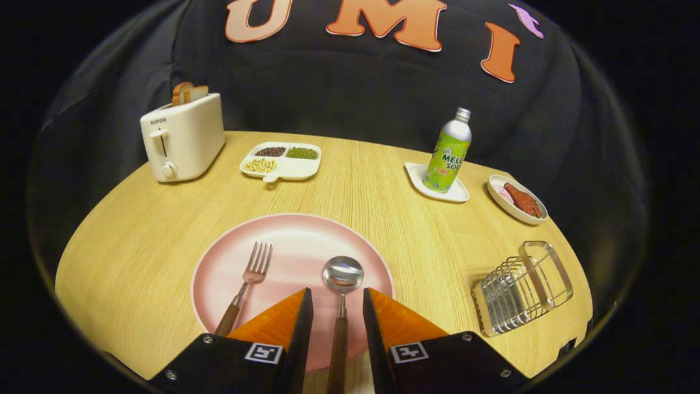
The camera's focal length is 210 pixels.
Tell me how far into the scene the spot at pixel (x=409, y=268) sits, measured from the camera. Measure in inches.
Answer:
roughly 9.7 in
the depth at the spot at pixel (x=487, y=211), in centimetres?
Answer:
roughly 39.3 cm
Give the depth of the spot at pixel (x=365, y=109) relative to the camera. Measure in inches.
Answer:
roughly 24.9 in
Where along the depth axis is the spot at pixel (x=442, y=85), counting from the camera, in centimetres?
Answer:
roughly 54.8 cm
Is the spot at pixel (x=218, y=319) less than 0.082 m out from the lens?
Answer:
no
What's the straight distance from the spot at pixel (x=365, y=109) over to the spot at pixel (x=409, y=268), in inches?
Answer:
roughly 22.7 in
